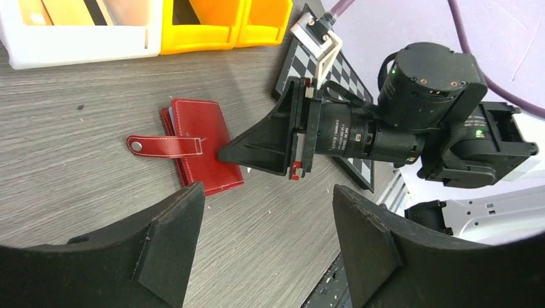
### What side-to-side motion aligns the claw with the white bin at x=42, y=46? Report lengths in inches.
6.4 inches to the left.

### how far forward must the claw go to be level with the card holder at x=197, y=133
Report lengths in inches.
Still 4.9 inches.

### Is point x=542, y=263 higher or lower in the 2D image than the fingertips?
Point x=542, y=263 is lower in the 2D image.

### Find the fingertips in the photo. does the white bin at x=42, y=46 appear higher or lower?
The white bin at x=42, y=46 is higher in the photo.

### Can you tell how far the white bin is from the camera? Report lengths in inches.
The depth is 7.8 inches.

